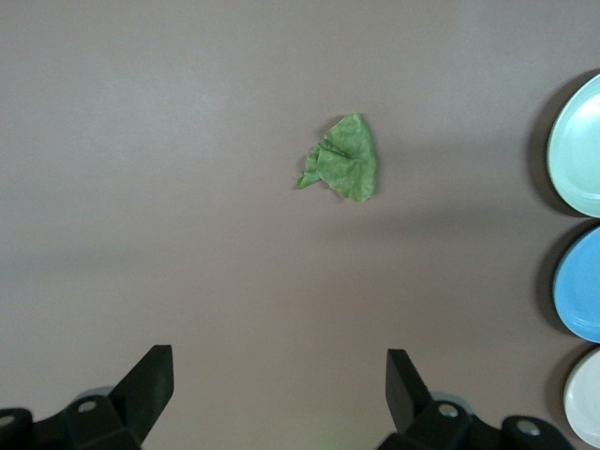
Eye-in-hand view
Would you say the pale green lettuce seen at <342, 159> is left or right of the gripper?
right

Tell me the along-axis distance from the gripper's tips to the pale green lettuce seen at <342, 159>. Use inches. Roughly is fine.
13 in

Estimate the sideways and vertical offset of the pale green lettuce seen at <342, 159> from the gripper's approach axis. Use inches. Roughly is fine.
2 in to the right / 5 in up

